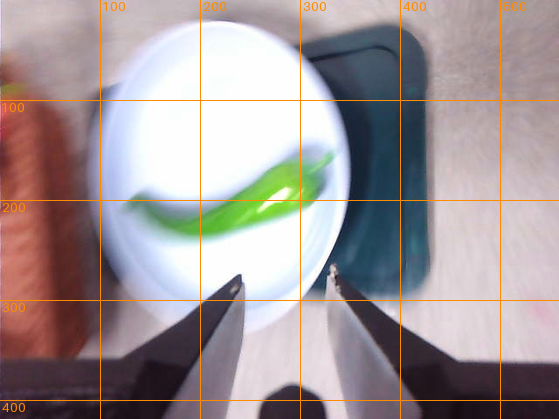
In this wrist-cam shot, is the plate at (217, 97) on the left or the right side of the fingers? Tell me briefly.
The plate at (217, 97)? left.
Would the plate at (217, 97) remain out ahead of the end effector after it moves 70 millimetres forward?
yes
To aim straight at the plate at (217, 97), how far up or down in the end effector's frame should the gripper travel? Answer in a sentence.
Go 45 millimetres up.
